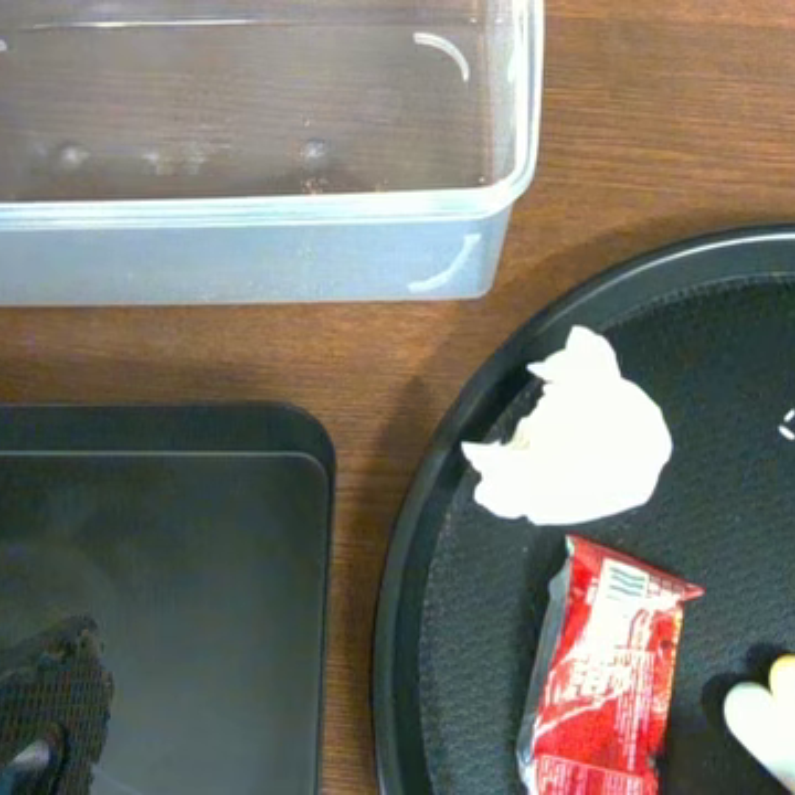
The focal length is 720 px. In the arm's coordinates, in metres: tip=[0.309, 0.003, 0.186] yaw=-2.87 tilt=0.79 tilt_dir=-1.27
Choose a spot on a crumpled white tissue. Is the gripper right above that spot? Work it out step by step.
Crumpled white tissue: pixel (575, 431)
Where the gripper would land: (468, 653)
Error right in the picture ≈ 0.038 m
Error up in the picture ≈ 0.076 m
Picture right, in the arm's axes = (cos(yaw), sin(yaw)) = (cos(-2.87), sin(-2.87)) = (-0.963, -0.268)
Picture up, in the arm's axes = (-sin(yaw), cos(yaw)) = (0.268, -0.963)
Move = error right × picture right + error up × picture up = 0.038 × (-0.963, -0.268) + 0.076 × (0.268, -0.963) = (-0.016, -0.083) m
New position = tip + move = (0.309, 0.003) + (-0.016, -0.083) = (0.293, -0.080) m
Length of the move = √((-0.016)² + (-0.083)²) = 0.085 m
Lined up (within 0.02 m)? 0.085 ≥ 0.02, so no
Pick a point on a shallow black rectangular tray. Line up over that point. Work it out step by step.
Shallow black rectangular tray: pixel (18, 553)
Where the gripper would land: (468, 653)
Error right in the picture ≈ -0.184 m
Error up in the picture ≈ 0.036 m
Picture right, in the arm's axes = (cos(yaw), sin(yaw)) = (cos(-2.87), sin(-2.87)) = (-0.963, -0.268)
Picture up, in the arm's axes = (-sin(yaw), cos(yaw)) = (0.268, -0.963)
Move = error right × picture right + error up × picture up = -0.184 × (-0.963, -0.268) + 0.036 × (0.268, -0.963) = (0.187, 0.015) m
New position = tip + move = (0.309, 0.003) + (0.187, 0.015) = (0.496, 0.018) m
Length of the move = √(0.187² + 0.015²) = 0.188 m
Lined up to begin with (within 0.02 m)? 0.188 ≥ 0.02, so no
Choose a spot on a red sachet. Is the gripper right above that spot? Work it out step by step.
Red sachet: pixel (610, 665)
Where the gripper would land: (468, 653)
Error right in the picture ≈ 0.052 m
Error up in the picture ≈ -0.004 m
Picture right, in the arm's axes = (cos(yaw), sin(yaw)) = (cos(-2.87), sin(-2.87)) = (-0.963, -0.268)
Picture up, in the arm's axes = (-sin(yaw), cos(yaw)) = (0.268, -0.963)
Move = error right × picture right + error up × picture up = 0.052 × (-0.963, -0.268) + (-0.004) × (0.268, -0.963) = (-0.051, -0.010) m
New position = tip + move = (0.309, 0.003) + (-0.051, -0.010) = (0.258, -0.007) m
Length of the move = √((-0.051)² + (-0.010)²) = 0.052 m
Lined up (within 0.02 m)? 0.052 ≥ 0.02, so no
